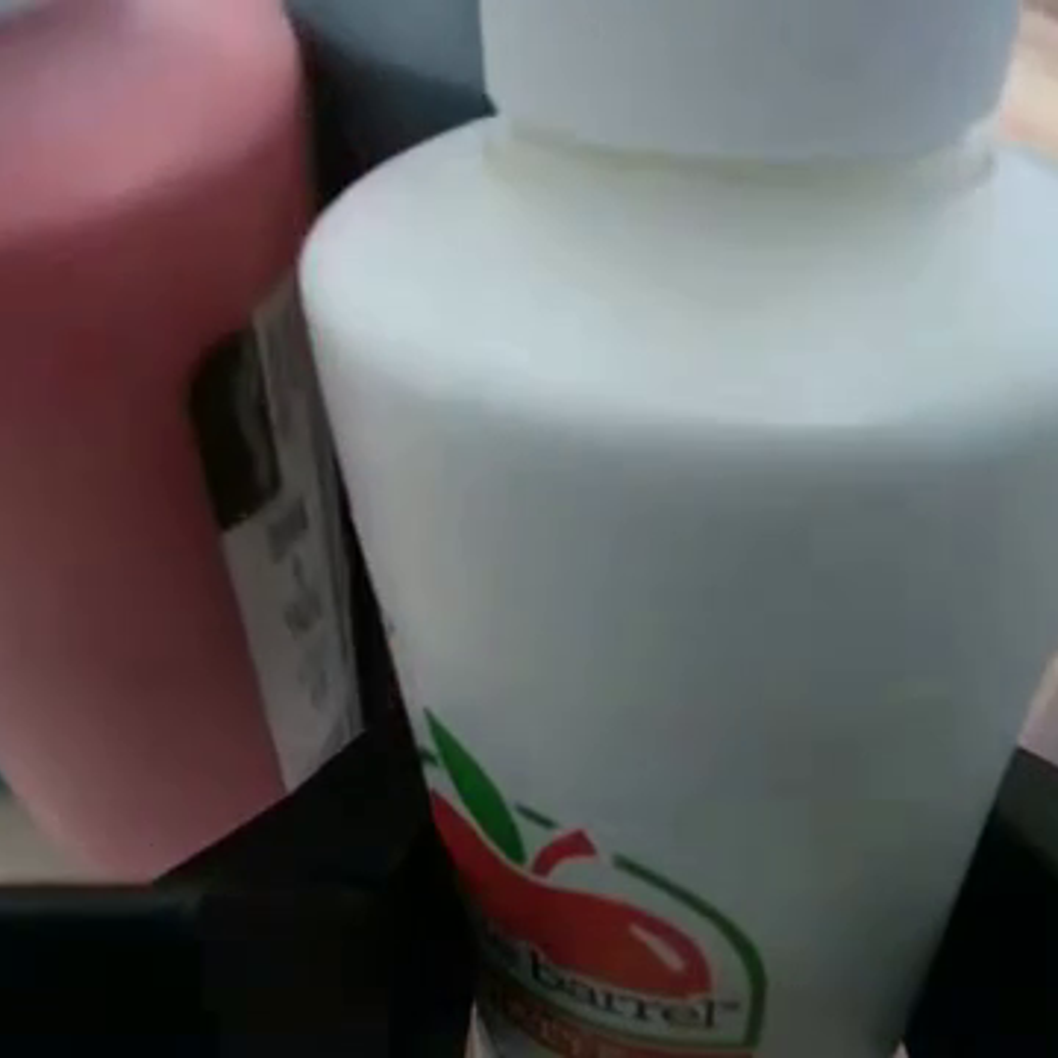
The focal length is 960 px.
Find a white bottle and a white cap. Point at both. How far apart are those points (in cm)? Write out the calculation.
White bottle: pixel (747, 336), depth ~ 4.4 cm
White cap: pixel (709, 77), depth ~ 4.3 cm
Offset in the image plane ~ 1.2 cm
Depth offset = 4.4 - 4.3 = 0.1 cm
Straight-line distance = sqrt(offset in the image plane**2 + depth offset**2) = sqrt(1.2**2 + 0.1**2) = 1.2 cm
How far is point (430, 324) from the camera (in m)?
0.047
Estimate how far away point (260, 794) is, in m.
0.118
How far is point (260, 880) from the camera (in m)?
0.058
